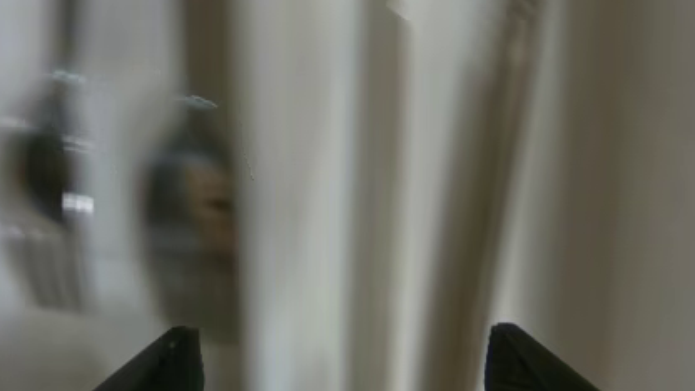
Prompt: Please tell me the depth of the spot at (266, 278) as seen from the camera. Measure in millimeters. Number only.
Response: 160

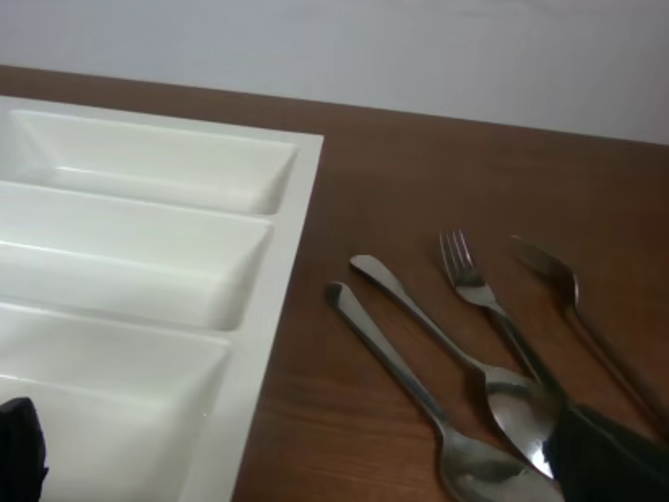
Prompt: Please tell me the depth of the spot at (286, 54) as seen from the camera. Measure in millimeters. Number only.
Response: 571

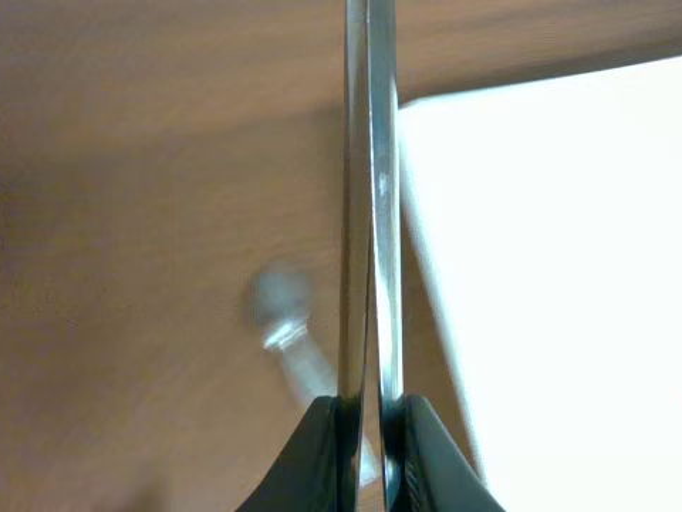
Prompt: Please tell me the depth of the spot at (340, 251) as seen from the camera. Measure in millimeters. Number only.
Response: 272

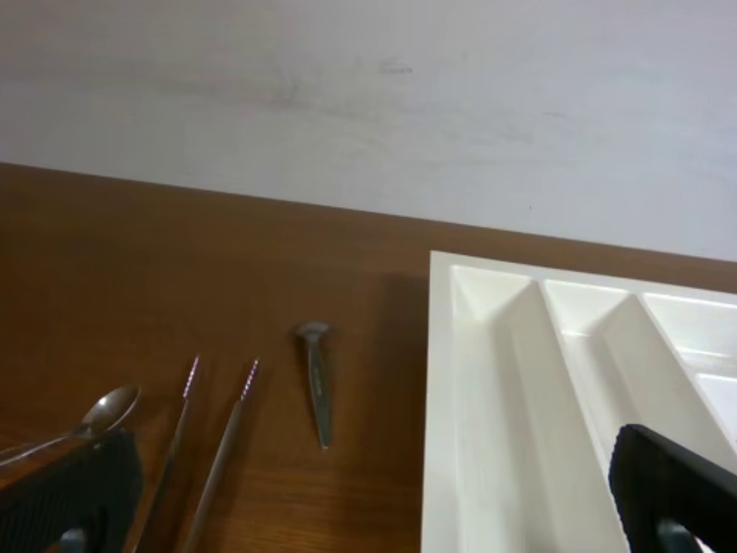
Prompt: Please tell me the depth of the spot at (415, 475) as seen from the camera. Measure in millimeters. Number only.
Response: 288

